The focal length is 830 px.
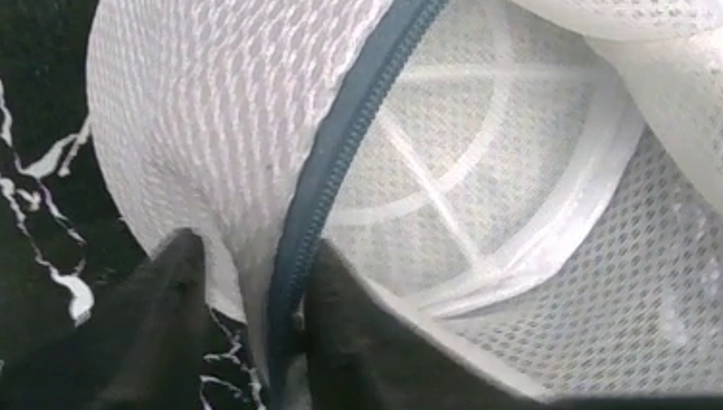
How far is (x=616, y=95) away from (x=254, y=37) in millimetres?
155

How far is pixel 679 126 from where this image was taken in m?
0.21

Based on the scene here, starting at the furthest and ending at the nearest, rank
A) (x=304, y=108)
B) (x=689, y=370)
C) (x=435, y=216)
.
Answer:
1. (x=435, y=216)
2. (x=689, y=370)
3. (x=304, y=108)

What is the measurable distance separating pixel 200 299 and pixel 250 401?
16.5 cm

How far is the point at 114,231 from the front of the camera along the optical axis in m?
0.27

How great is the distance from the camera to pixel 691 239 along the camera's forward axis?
0.24 metres

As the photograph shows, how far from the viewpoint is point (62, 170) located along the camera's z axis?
0.26 metres

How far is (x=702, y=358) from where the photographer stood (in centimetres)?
23.4

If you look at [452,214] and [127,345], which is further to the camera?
[452,214]

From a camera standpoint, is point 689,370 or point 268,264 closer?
point 268,264

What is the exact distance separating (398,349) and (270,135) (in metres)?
0.05

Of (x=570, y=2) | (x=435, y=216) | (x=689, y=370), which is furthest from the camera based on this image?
(x=435, y=216)

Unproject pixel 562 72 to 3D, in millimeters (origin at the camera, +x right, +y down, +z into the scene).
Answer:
(61, -41, 262)

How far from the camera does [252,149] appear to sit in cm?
13.1

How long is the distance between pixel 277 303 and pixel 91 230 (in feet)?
0.52

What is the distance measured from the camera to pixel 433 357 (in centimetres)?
9.2

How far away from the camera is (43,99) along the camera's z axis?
9.82 inches

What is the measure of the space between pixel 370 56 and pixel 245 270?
0.04m

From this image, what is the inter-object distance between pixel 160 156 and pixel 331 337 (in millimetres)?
70

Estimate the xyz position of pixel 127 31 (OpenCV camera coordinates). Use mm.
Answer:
(-50, -37, 171)

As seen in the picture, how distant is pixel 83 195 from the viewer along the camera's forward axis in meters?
0.26

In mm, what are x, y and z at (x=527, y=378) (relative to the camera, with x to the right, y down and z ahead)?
(49, 51, 260)

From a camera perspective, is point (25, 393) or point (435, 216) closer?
point (25, 393)
